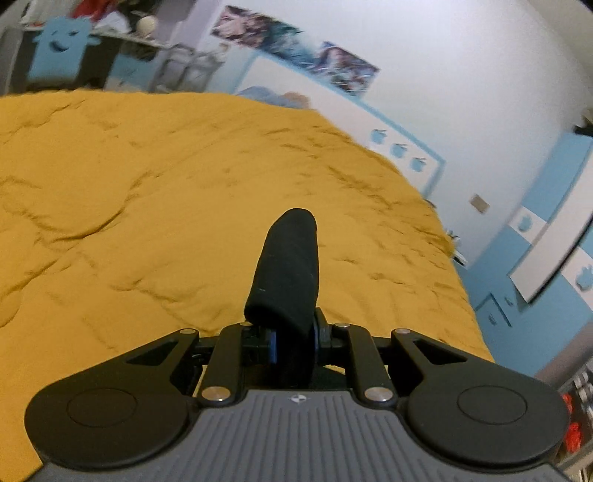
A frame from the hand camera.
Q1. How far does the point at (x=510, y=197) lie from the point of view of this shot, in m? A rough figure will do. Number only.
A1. 1.8

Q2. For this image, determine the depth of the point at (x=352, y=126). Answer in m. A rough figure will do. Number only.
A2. 1.8

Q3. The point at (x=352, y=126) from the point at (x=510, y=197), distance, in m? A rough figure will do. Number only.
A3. 1.5

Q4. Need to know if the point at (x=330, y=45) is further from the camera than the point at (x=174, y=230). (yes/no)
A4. Yes

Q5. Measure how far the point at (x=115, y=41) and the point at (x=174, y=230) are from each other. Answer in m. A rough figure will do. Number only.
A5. 2.1

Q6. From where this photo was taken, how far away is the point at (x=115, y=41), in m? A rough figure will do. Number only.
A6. 1.3

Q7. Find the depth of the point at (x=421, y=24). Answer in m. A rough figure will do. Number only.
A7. 1.4

